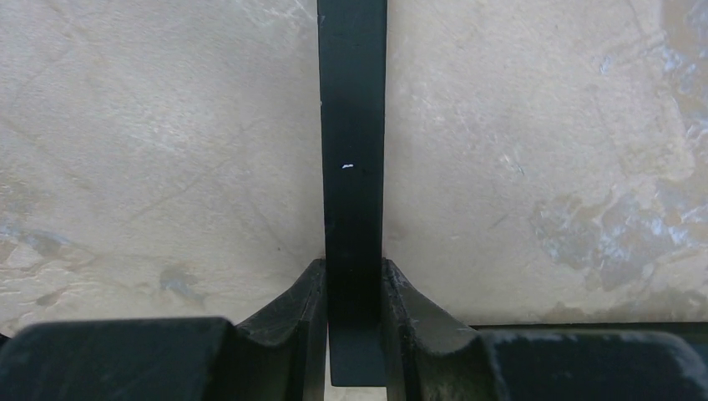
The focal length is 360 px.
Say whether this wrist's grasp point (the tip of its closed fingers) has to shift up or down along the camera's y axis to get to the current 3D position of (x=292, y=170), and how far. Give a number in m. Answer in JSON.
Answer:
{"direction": "up", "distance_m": 0.040}

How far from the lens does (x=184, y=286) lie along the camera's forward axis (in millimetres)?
155

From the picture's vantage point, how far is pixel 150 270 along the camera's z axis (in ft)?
0.50

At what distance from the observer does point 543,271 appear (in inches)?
6.12

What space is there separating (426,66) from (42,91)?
0.450 feet

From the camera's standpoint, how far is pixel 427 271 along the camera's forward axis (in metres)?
0.15

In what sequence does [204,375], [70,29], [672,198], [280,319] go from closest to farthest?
[204,375] → [280,319] → [70,29] → [672,198]

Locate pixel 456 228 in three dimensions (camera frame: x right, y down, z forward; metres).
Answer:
(0.039, 0.009, 0.148)

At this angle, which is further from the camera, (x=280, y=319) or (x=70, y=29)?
(x=70, y=29)

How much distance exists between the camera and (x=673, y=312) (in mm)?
164

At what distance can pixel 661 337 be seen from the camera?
0.03 meters

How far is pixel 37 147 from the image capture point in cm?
13.5

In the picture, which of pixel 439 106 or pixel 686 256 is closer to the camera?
pixel 439 106

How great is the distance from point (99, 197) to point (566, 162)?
18.3 cm

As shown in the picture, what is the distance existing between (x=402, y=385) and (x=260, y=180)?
0.298 ft

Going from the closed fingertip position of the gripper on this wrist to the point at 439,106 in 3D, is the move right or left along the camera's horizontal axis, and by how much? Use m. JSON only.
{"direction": "right", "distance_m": 0.031}

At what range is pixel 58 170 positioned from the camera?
138mm

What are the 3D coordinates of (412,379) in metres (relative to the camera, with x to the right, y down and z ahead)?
(0.010, 0.033, 0.069)

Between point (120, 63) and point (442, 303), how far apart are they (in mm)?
156

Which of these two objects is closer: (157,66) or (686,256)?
(157,66)

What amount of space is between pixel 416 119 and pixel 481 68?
0.03m

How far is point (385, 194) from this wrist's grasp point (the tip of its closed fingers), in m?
0.03

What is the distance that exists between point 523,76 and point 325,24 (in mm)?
72

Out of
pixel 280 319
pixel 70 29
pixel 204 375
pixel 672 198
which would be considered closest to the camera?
pixel 204 375

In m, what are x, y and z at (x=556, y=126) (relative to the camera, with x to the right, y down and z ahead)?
(0.073, -0.030, 0.135)

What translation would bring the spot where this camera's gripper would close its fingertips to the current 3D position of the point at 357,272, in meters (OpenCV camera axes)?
(0.001, -0.001, -0.012)

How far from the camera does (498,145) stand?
0.14 meters
